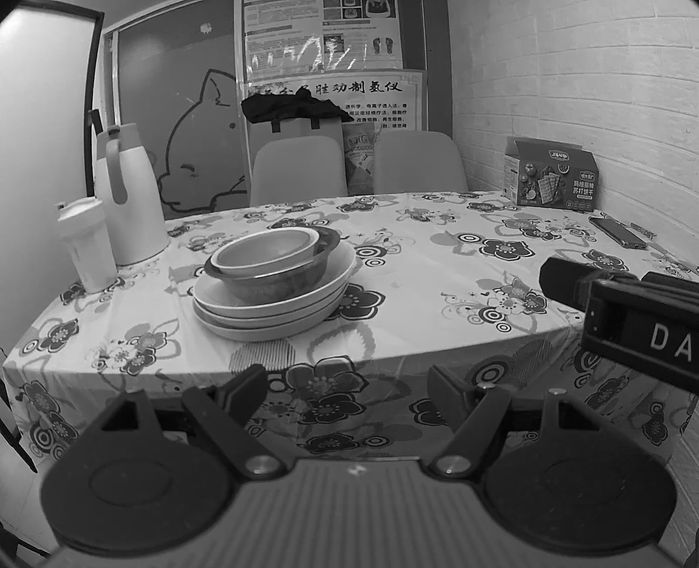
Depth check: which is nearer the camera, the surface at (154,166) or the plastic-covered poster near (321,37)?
the plastic-covered poster near (321,37)
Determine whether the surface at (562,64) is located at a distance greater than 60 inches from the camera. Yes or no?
no
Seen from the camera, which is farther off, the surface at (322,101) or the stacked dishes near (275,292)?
the surface at (322,101)
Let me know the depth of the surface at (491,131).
approximately 44.4 inches
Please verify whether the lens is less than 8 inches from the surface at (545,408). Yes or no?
yes
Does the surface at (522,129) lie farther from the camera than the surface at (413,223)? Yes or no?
yes
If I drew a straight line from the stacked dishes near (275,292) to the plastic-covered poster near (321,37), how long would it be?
approximately 61.5 inches
